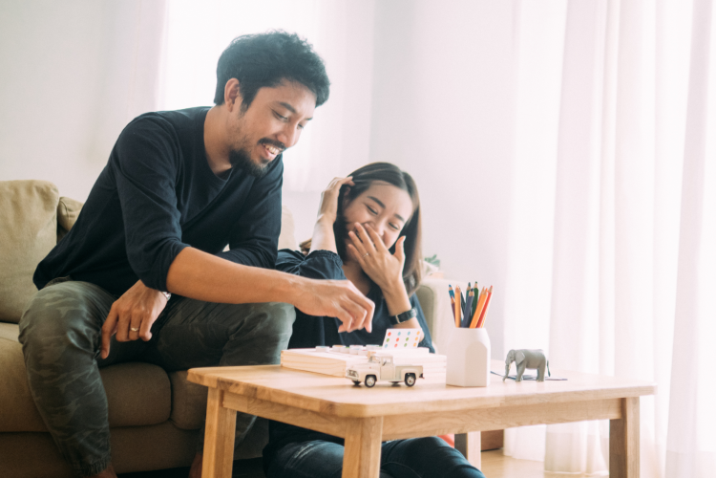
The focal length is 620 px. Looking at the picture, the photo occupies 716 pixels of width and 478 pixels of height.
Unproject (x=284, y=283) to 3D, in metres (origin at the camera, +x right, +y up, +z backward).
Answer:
(-0.13, -0.08, -1.09)

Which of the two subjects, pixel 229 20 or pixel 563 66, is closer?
pixel 563 66

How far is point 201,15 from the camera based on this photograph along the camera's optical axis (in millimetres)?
2799

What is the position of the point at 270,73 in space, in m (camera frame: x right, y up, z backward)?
(-0.20, 0.38, -1.41)

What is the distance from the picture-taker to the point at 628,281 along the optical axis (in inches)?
73.7

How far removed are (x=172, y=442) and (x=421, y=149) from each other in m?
2.07

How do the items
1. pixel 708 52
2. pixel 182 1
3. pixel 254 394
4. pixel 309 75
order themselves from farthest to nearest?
pixel 182 1 > pixel 708 52 > pixel 309 75 > pixel 254 394

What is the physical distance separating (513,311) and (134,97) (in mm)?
1784

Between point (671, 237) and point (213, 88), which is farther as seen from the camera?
point (213, 88)

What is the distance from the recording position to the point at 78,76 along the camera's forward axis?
256cm

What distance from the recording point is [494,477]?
1882mm

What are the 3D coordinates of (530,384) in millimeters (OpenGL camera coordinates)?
(286, -241, -1030)

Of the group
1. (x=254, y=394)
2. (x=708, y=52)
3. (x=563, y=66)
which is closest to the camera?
(x=254, y=394)

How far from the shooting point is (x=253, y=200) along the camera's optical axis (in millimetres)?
1564

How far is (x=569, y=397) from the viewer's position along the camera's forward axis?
0.98 metres

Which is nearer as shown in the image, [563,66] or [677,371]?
[677,371]

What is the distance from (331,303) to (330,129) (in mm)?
2274

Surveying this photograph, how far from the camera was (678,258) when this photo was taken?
67.9 inches

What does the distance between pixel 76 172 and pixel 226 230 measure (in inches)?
52.0

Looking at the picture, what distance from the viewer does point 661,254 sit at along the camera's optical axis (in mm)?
1832

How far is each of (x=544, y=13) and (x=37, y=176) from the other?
81.6 inches

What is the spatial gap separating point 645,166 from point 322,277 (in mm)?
1134

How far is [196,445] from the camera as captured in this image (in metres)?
1.51
